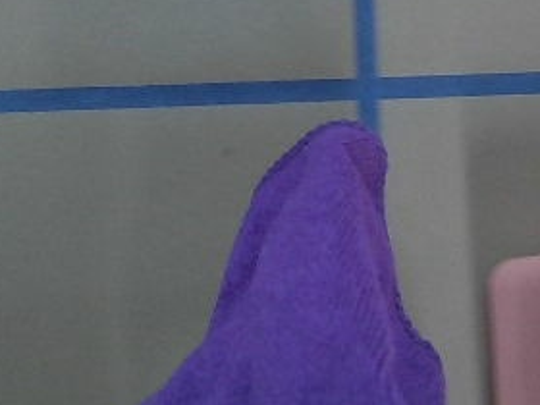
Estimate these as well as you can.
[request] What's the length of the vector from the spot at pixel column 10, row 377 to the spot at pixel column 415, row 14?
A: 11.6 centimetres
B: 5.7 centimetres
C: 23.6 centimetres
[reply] C: 23.6 centimetres
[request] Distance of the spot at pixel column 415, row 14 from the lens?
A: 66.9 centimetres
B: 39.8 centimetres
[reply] B: 39.8 centimetres
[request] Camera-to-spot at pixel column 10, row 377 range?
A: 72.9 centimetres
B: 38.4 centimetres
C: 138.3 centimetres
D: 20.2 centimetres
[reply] B: 38.4 centimetres
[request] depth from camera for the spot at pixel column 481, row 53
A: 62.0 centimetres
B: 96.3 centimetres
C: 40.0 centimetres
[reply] C: 40.0 centimetres
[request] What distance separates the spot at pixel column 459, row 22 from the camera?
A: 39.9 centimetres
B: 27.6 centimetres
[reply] A: 39.9 centimetres
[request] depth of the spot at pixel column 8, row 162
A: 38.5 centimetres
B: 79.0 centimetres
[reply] A: 38.5 centimetres
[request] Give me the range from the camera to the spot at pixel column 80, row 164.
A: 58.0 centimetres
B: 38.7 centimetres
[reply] B: 38.7 centimetres
